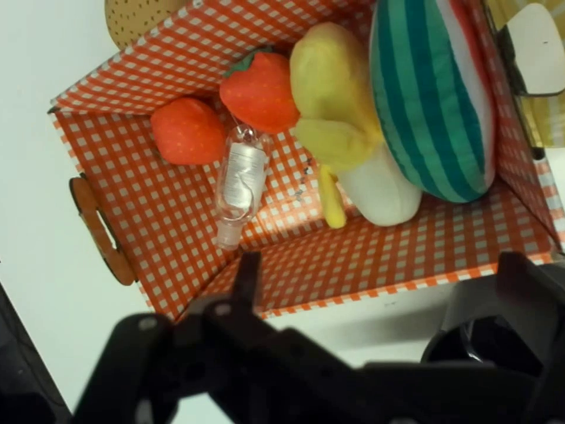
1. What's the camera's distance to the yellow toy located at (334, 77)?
24.1 cm from the camera.
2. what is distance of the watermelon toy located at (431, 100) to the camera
It's roughly 19.4 cm from the lens.
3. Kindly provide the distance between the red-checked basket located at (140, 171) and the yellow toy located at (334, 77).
approx 16.7 cm
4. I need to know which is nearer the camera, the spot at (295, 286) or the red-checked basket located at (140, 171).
The spot at (295, 286) is nearer.
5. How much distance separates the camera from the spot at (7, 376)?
Around 235.7 cm.
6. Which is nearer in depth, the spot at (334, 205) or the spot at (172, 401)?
The spot at (172, 401).
